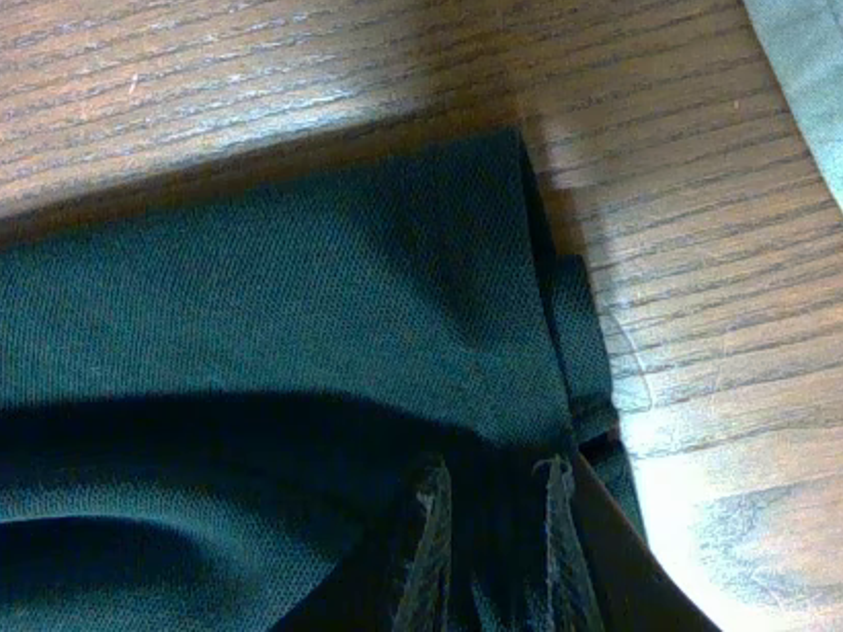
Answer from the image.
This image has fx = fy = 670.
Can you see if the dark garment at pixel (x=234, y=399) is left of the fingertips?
yes
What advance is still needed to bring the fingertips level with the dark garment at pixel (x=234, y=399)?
40 mm
